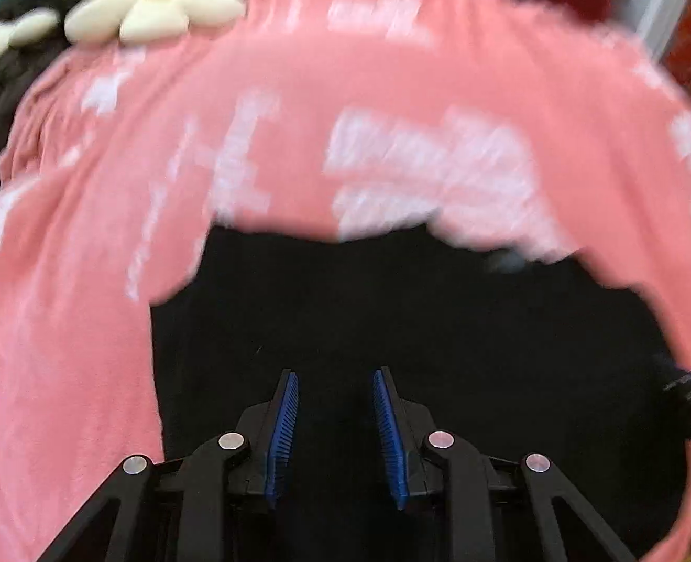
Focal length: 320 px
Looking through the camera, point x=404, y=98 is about 30.1 cm away.
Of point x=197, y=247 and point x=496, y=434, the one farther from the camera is point x=197, y=247.
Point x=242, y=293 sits 17.6 cm from the camera.
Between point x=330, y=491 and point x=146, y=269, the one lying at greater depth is point x=146, y=269.
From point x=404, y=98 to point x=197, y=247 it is 25.6 cm.
